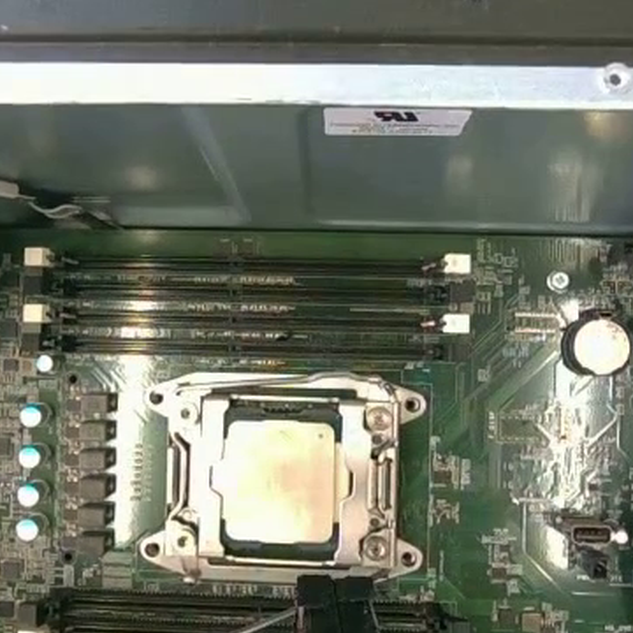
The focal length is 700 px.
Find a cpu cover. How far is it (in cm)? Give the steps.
Location: (385, 477)
Edge pixels: (281, 375), (281, 582)
Size in pixels = 582 - 375 = 207 px
Physical size ≈ 7.5 cm
Depth = focal length · physical size / size in pixels = 700 · 7.5 / 207 = 25.4 cm
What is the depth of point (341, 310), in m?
0.26
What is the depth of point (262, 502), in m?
0.25
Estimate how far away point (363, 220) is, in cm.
23.8
